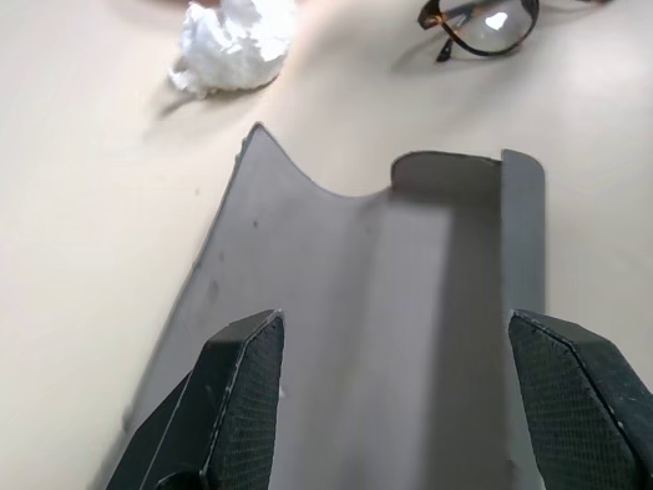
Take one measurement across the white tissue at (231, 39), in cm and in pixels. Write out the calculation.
True size: about 5.7 cm
Edge pixels: (181, 39), (292, 39)
Size in the image = 292 - 181 = 111 px
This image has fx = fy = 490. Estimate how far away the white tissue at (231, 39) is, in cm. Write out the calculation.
Depth = focal length * true size / size in the image = 490 * 5.7 / 111 = 25.2 cm
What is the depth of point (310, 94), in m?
0.250
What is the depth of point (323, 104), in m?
0.244
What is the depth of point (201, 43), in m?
0.245
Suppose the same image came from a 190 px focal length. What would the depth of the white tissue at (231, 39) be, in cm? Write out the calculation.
Depth = focal length * true size / size in the image = 190 * 5.7 / 111 = 9.8 cm
